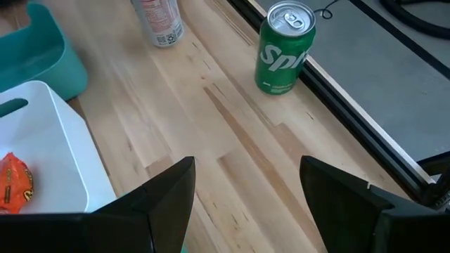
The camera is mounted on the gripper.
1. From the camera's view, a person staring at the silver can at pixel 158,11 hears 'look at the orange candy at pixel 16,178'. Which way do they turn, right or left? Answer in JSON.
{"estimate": "left"}
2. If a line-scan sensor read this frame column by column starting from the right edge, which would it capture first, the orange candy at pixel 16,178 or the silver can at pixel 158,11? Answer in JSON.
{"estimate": "the silver can"}
